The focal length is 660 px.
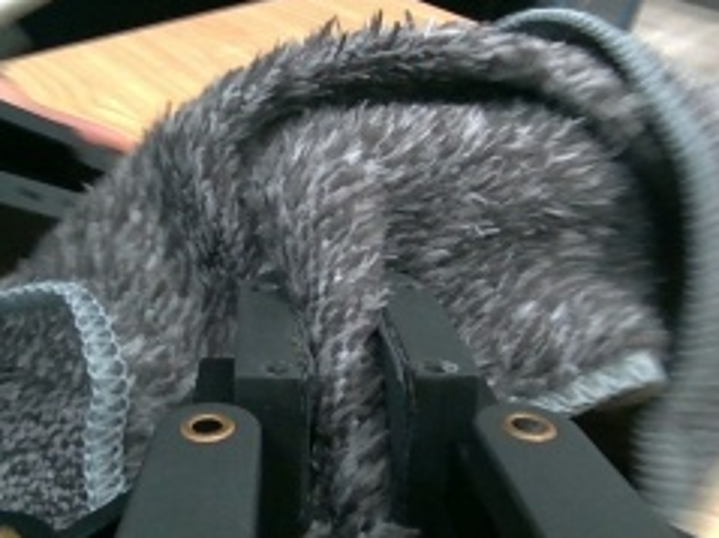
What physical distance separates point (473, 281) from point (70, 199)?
9.7 centimetres

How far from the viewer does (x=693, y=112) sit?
0.107 meters

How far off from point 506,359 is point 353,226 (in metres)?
0.029

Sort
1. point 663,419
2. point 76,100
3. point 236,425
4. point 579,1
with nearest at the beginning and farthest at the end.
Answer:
point 236,425
point 663,419
point 76,100
point 579,1

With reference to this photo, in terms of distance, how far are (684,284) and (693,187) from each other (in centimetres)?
1.4

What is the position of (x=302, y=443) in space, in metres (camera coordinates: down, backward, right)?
(0.020, -0.075, -0.007)

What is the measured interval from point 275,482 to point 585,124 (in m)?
0.072

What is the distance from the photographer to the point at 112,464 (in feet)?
0.273

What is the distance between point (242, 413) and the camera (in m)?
0.070

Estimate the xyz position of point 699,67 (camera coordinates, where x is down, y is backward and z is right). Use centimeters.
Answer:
(-64.8, -227.3, 108.2)

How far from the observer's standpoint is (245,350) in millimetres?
78

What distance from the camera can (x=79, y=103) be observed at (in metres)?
0.406

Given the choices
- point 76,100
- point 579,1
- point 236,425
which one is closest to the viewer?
point 236,425

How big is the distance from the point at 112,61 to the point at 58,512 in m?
0.441

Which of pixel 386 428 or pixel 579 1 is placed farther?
pixel 579 1

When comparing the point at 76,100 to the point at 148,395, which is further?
the point at 76,100

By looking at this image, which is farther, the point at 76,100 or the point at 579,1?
the point at 579,1

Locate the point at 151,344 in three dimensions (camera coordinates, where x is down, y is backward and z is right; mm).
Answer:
(11, -89, -29)

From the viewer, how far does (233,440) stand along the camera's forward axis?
6.6 centimetres

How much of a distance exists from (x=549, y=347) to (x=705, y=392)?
2.3 cm

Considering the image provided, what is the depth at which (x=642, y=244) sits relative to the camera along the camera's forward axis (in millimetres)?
105

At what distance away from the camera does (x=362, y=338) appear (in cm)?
8.6

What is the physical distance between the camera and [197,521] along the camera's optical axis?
2.16 inches
